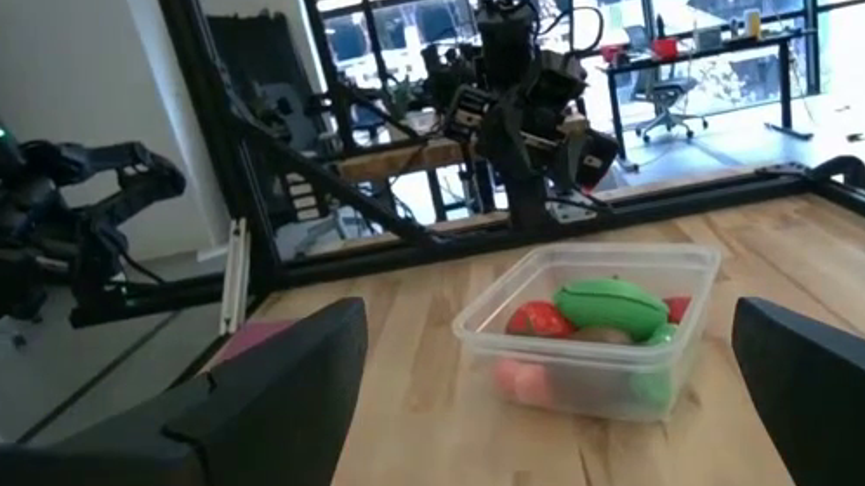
The red ball at [537, 320] lies roughly 0.338 m from the fingertips.
The remaining forward travel before the fingers are even with the green produce at [598, 302] is 0.289 m.
Seen from the wrist camera, the green produce at [598, 302] is offset from the fingertips by 0.054 m to the right.
